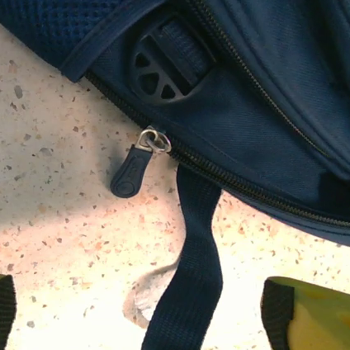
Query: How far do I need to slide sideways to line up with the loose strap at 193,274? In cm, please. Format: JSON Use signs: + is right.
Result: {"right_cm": 2.7}
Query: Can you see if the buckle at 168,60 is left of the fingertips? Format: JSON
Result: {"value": false}
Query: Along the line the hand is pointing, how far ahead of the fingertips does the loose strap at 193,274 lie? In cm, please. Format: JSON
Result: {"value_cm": 4.6}
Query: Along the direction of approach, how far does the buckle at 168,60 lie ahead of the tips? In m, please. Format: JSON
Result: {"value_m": 0.057}
